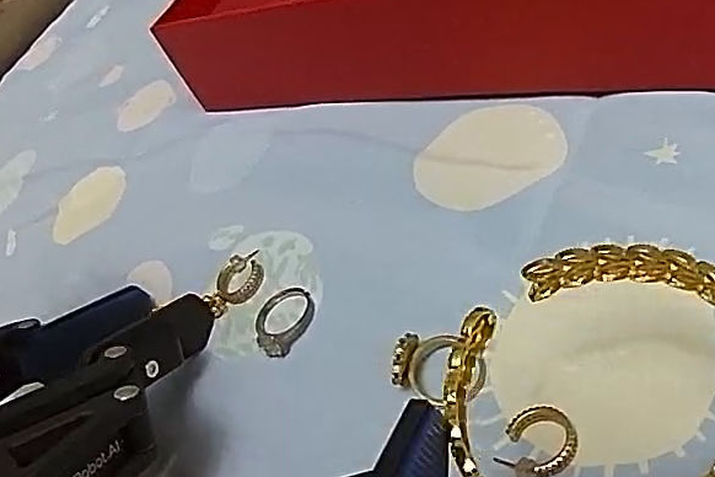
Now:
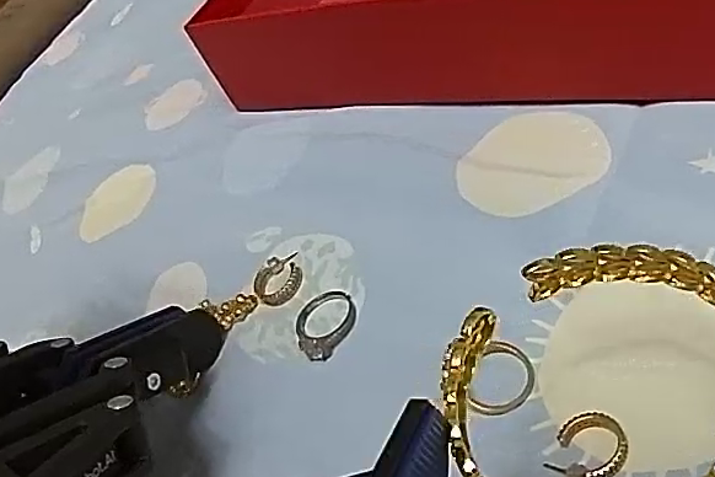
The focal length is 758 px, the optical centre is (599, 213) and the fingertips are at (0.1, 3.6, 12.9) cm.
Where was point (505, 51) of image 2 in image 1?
[462, 44]
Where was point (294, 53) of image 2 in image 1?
[260, 51]
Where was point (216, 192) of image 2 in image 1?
[183, 191]
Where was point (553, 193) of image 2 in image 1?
[508, 186]
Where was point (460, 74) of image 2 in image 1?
[421, 69]
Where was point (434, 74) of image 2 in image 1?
[394, 69]
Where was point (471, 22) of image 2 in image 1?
[433, 16]
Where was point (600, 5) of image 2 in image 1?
out of view
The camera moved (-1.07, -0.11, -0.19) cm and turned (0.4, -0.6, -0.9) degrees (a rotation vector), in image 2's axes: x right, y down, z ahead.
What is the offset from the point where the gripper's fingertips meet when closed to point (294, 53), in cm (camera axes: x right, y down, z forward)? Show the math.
Match in image 1: (260, 51)
Lens distortion: too large to triangulate
Depth by eye ≈ 27.1 cm
Right of the camera ≈ -11.8 cm
Down from the camera ≈ -6.2 cm
Offset = (right, down, depth) − fingertips = (-11.8, -6.2, 27.1) − (0.1, 3.6, 12.9) = (-11.9, -9.8, 14.2) cm
If I closed now, would that point be between the fingertips? no
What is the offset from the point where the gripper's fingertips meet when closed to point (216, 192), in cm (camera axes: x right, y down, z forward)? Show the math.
Match in image 1: (183, 191)
Lens distortion: too large to triangulate
Depth by eye ≈ 27.5 cm
Right of the camera ≈ -15.3 cm
Down from the camera ≈ -0.8 cm
Offset = (right, down, depth) − fingertips = (-15.3, -0.8, 27.5) − (0.1, 3.6, 12.9) = (-15.4, -4.4, 14.6) cm
If I closed now, would that point be between the fingertips? no
